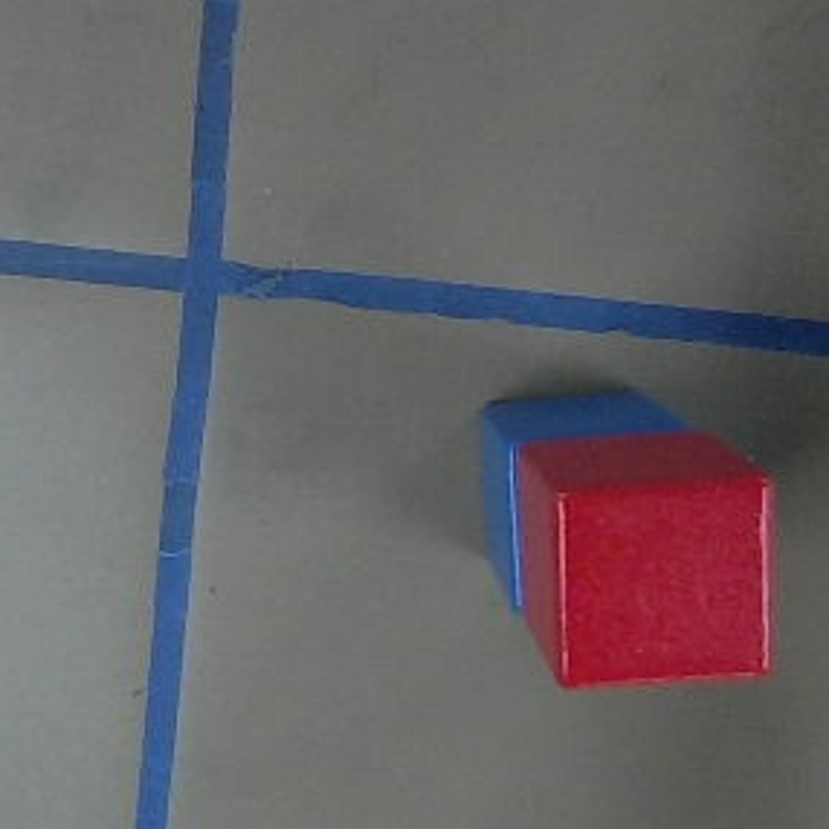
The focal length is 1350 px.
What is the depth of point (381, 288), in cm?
39.0
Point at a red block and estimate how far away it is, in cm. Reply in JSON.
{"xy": [647, 528], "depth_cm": 30.4}
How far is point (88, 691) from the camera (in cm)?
41.9
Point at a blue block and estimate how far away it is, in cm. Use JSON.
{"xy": [578, 415], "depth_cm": 37.3}
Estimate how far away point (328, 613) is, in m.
0.412
